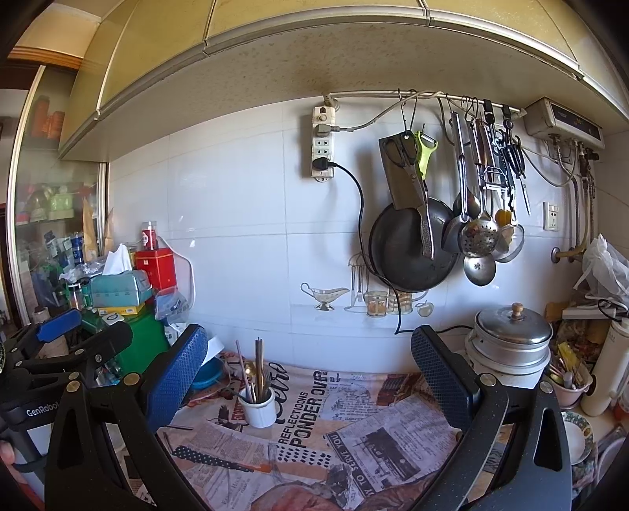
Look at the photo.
**How far back from the lens is the spot at pixel 130,233?
(A) 150.0 centimetres
(B) 80.4 centimetres**
(B) 80.4 centimetres

**Could you tell me how far apart the spot at pixel 355,111 and the spot at pixel 304,393 really are?
(A) 80.8 centimetres
(B) 54.2 centimetres**
(A) 80.8 centimetres

**Depth reading at the spot at pixel 306,359?
(A) 71.1 centimetres
(B) 34.5 centimetres**
(A) 71.1 centimetres

**Estimate the real-world distance between the spot at pixel 306,359 and the spot at pixel 148,138.
(A) 95.4 centimetres
(B) 347.6 centimetres
(C) 182.1 centimetres
(D) 50.0 centimetres**
(A) 95.4 centimetres

**Camera-wise, the spot at pixel 304,393 or the spot at pixel 214,317, which is closer?
(A) the spot at pixel 214,317
(B) the spot at pixel 304,393**
(B) the spot at pixel 304,393

**So how far is the spot at pixel 130,233 from the spot at pixel 317,73?
(A) 53.0 centimetres
(B) 89.8 centimetres**
(B) 89.8 centimetres

